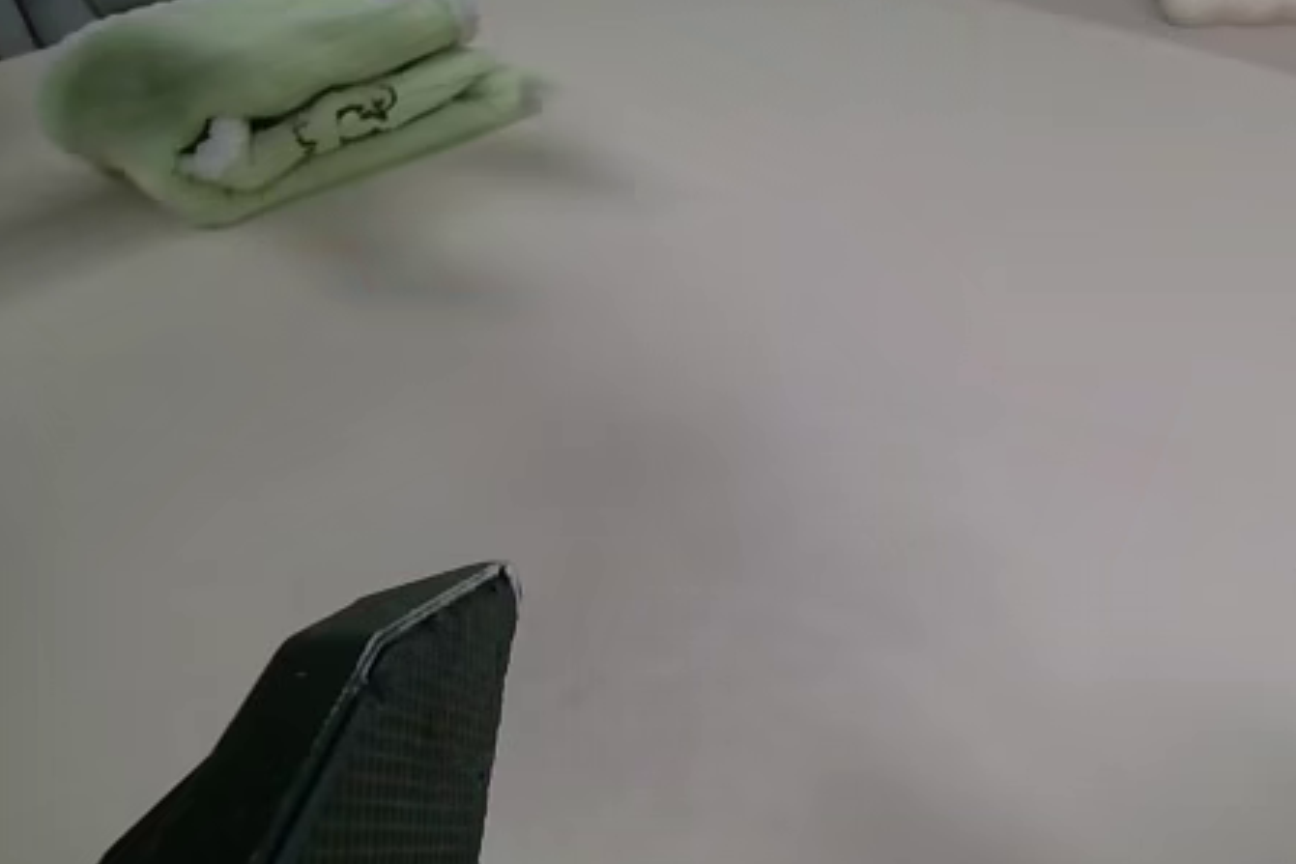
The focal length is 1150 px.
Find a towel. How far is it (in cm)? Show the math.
Pixel: (236, 102)
Edges: (74, 153), (473, 20)
Span in the image = √((473 - 74)² + (153 - 20)²) = 421 px
Physical span ≈ 15.6 cm
Distance from the camera = focal length × physical span / span in the image = 1150 × 15.6 / 421 = 42.6 cm
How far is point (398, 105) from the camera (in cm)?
44.2
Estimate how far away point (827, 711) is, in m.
0.22
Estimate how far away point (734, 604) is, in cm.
24.1
